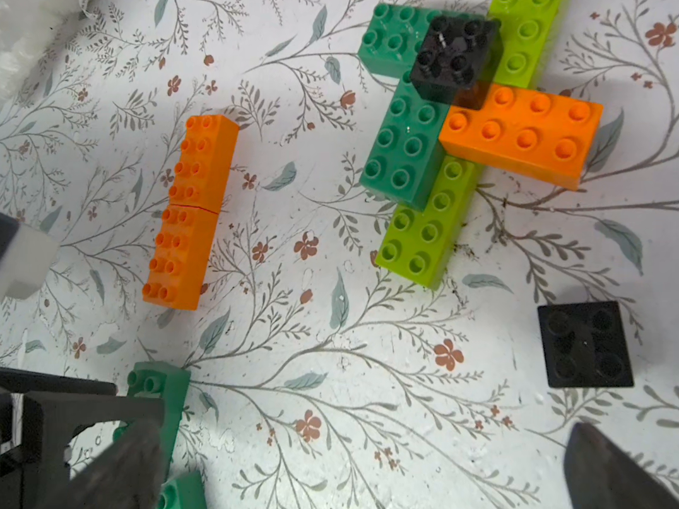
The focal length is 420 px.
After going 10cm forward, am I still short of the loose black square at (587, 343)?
no
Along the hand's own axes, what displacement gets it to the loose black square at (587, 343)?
right: 3.6in, then down: 1.5in, then forward: 2.8in
